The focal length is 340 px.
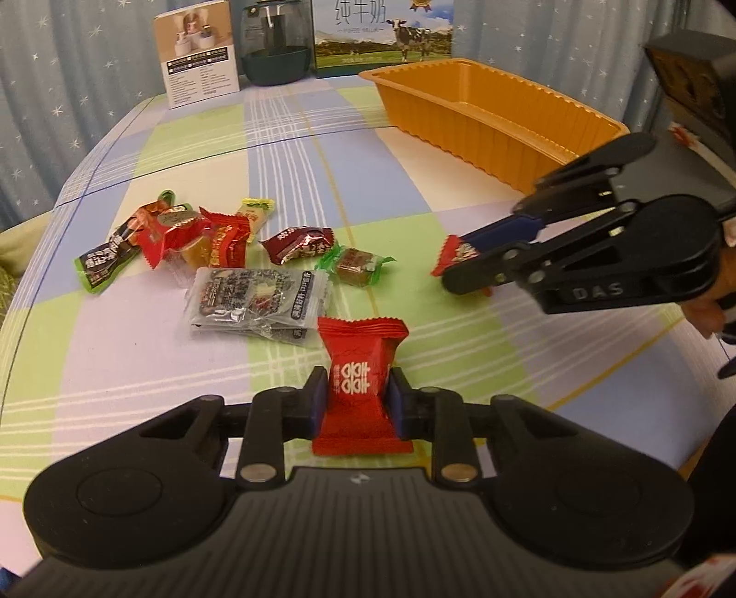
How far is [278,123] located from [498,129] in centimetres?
27.4

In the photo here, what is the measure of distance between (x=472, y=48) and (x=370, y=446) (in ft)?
3.20

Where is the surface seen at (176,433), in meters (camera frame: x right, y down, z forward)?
(-0.049, 0.038, 0.077)

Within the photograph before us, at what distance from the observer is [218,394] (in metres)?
0.17

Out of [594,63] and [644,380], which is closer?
[644,380]

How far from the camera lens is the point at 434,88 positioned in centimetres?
39.9

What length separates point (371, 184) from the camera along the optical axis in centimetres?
29.7

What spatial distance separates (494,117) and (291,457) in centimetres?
46.9

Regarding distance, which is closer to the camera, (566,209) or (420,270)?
(566,209)

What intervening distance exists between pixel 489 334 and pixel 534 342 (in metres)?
0.03

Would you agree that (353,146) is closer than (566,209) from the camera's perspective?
No

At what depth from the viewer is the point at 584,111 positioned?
0.32 m

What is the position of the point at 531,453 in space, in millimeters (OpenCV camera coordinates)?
(37, 35, 61)

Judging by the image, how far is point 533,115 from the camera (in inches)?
14.67

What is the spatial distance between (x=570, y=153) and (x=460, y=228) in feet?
0.82

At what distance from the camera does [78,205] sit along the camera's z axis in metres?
0.30

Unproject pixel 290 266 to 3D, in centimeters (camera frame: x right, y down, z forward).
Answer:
(-4.7, -1.7, 22.9)

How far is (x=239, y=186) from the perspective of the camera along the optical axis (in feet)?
0.98

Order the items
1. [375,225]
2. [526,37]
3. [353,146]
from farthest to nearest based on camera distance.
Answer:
1. [526,37]
2. [353,146]
3. [375,225]

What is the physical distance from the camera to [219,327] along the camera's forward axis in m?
0.19

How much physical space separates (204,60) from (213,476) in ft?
2.07

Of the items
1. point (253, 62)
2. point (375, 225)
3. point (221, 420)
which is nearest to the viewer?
point (221, 420)

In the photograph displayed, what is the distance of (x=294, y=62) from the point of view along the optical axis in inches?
19.62
